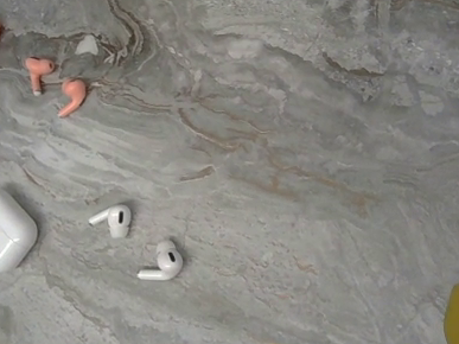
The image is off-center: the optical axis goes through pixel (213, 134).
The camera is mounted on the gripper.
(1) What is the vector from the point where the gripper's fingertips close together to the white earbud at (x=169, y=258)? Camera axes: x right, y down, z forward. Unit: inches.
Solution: (-1.1, 1.6, 7.5)
